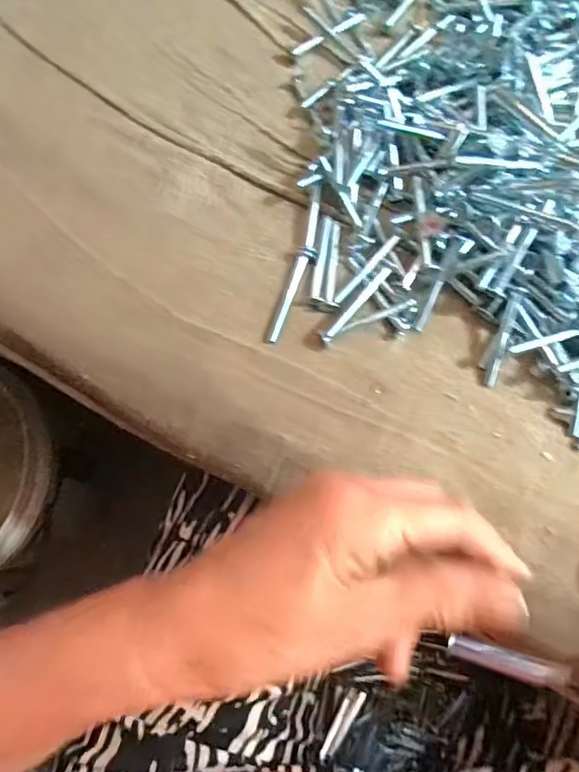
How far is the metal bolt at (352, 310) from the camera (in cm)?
30.6
